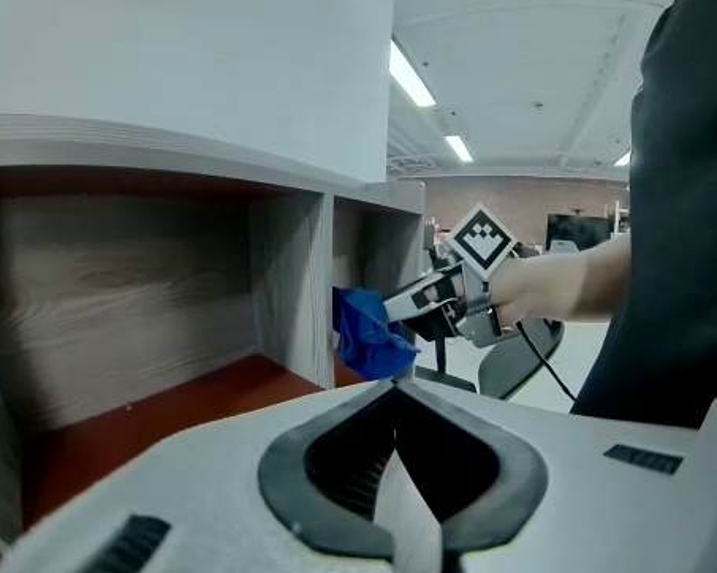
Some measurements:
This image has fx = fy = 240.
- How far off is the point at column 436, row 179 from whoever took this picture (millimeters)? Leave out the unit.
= 4072
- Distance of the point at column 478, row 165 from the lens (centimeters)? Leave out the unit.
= 363.9
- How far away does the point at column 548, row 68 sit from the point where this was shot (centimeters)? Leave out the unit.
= 127.9
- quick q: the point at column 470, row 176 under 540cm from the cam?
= yes
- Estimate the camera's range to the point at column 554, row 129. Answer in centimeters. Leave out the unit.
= 226.9
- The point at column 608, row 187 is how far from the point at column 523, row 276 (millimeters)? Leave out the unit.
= 5169
